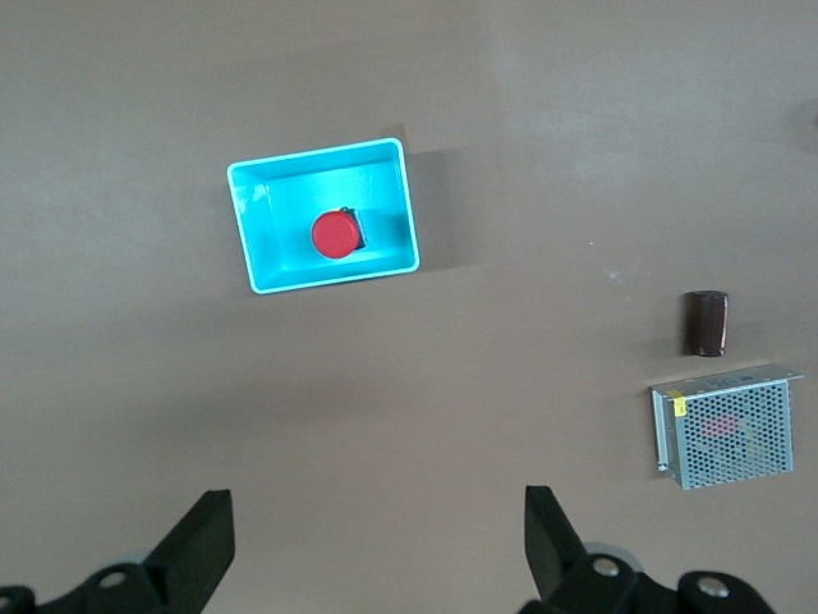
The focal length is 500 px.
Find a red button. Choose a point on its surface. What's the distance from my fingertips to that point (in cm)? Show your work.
Where the fingertips would meet: pixel (381, 499), depth ≈ 16.4 cm
Red button: pixel (336, 233), depth ≈ 40.1 cm
Ahead = object depth − fingertip depth = 40.1 − 16.4 = 23.7 cm
Right of the fingertips ≈ -5.1 cm
Down from the fingertips ≈ -12.6 cm
Straight-line distance = √(ahead² + right² + down²) = √(23.7² + (-5.1)² + (-12.6)²) = 27.3 cm
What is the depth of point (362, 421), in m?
0.519
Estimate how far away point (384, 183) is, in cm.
47.0
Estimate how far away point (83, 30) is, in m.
0.446
